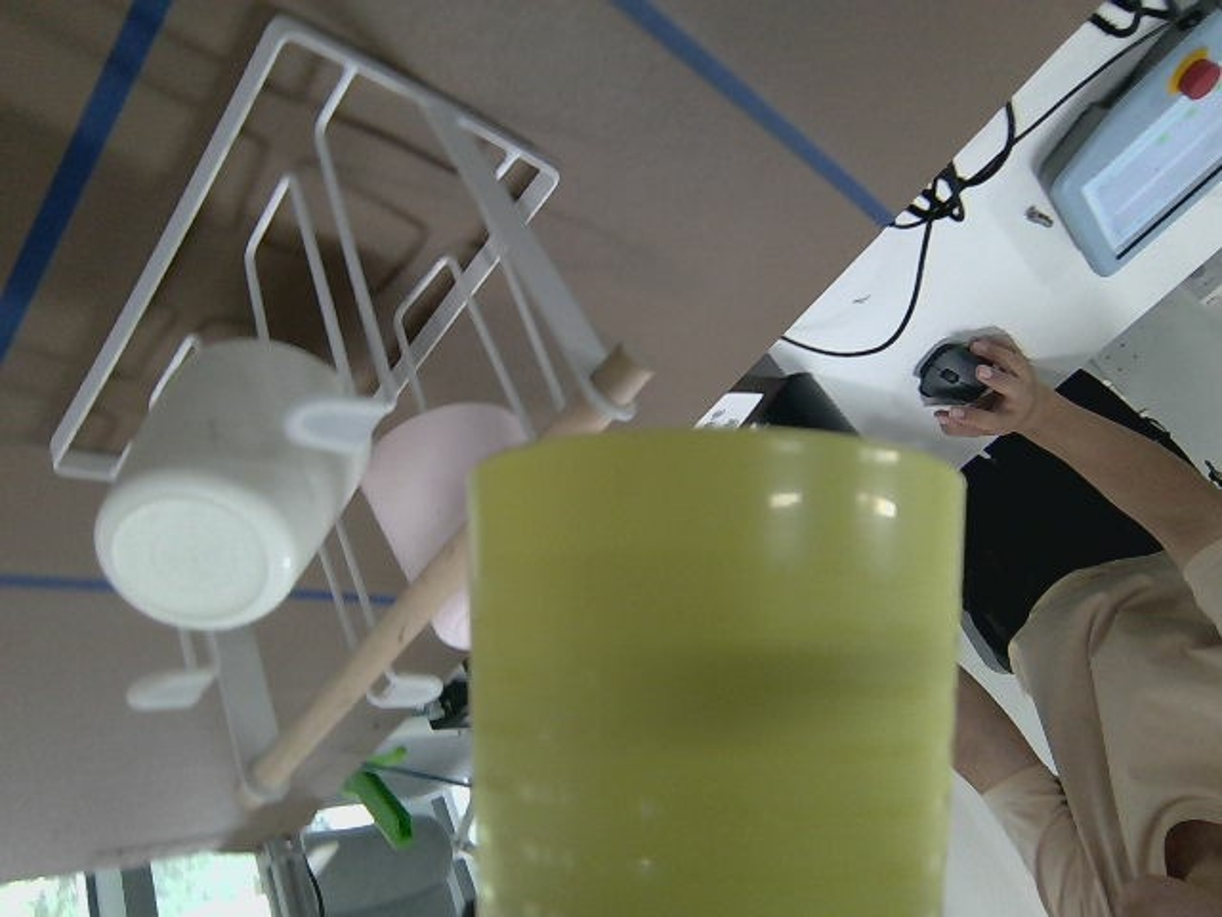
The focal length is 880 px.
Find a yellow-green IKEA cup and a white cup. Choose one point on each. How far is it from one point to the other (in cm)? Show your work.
Yellow-green IKEA cup: pixel (718, 612), depth: about 10.7 cm
White cup: pixel (218, 511), depth: about 24.7 cm
Difference across the image: about 12.3 cm
Depth difference = 24.7 - 10.7 = 14.0 cm
Straight-line distance = sqrt(difference across the image^2 + depth difference^2) = sqrt(12.3^2 + 14.0^2) = 18.6 cm
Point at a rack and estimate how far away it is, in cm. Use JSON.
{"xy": [604, 381], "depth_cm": 25.0}
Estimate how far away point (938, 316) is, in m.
0.85
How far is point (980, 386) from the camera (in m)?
0.93
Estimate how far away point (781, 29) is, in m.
0.40
